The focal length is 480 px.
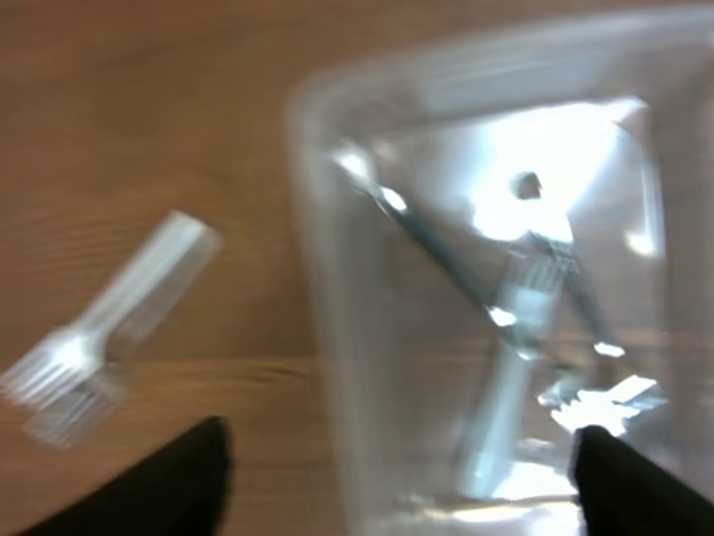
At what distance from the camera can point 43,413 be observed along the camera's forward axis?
365 mm

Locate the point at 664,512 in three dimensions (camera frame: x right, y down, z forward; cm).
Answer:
(4.1, 3.2, 6.0)

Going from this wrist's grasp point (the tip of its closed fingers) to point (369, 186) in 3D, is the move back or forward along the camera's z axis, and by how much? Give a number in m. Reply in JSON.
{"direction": "forward", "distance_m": 0.198}

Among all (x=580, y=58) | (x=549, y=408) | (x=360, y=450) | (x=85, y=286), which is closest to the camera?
(x=580, y=58)

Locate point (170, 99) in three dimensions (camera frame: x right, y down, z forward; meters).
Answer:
(-0.115, -0.105, 0.313)

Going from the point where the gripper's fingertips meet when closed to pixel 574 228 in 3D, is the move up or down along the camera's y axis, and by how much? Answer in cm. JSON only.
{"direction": "up", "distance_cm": 5.7}

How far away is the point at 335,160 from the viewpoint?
296mm

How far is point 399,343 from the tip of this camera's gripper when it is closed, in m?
0.209

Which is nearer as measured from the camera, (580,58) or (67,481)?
(580,58)

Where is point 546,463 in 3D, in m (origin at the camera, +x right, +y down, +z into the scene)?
(0.120, 0.124, 0.293)

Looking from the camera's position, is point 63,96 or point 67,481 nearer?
point 63,96

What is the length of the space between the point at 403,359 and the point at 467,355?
4.0 cm

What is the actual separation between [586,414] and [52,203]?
372mm

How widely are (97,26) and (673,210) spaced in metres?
0.366

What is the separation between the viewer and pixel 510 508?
30.2 cm

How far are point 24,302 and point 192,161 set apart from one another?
0.528ft

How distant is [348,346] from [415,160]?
0.403 ft

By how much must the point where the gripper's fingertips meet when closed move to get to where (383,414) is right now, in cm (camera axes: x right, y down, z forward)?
(0.9, 6.0, 21.7)

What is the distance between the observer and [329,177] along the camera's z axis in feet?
0.978

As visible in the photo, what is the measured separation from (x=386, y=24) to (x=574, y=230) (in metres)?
0.162

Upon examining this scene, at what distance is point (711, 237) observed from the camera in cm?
25.4

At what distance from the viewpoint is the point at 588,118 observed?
0.261 m

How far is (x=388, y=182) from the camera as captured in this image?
0.290 meters

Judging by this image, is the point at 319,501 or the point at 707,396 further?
the point at 319,501

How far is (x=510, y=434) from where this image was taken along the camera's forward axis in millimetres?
295

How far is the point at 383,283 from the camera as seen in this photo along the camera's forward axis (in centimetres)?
30.0

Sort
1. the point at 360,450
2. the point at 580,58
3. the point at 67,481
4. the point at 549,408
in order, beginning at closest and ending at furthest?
the point at 580,58, the point at 549,408, the point at 360,450, the point at 67,481
